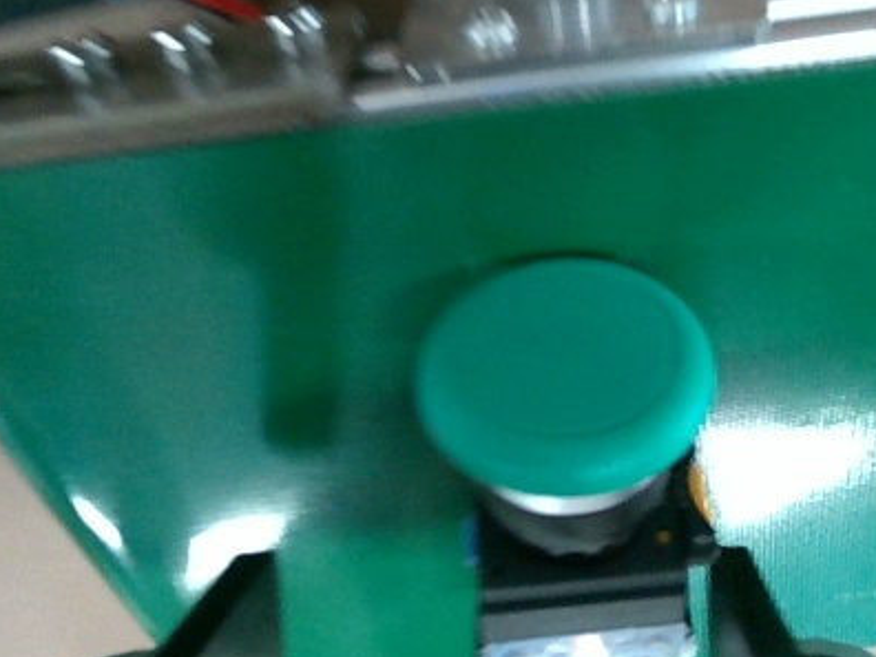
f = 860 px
How far left or right, up or down, and forward or back must the fingertips move to reach the green cap?
1.3 cm to the right, then 4.9 cm up, then 3.7 cm back
